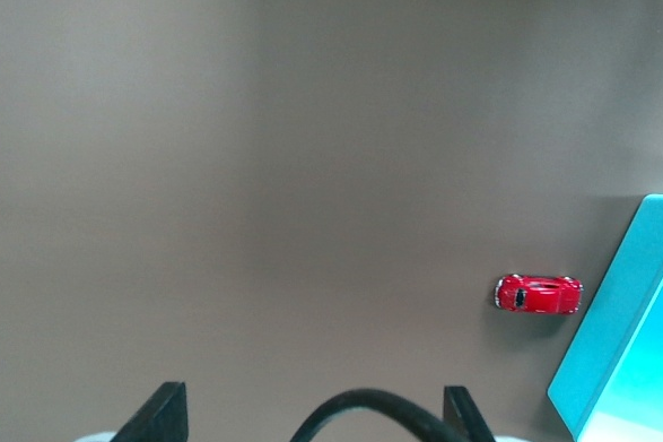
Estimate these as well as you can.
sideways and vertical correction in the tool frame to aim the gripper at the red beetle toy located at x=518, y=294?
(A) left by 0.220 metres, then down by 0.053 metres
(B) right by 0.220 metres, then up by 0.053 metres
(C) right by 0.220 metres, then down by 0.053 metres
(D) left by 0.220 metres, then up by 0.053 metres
C
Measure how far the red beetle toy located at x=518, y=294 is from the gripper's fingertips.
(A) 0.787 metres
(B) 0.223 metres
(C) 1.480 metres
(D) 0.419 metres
D
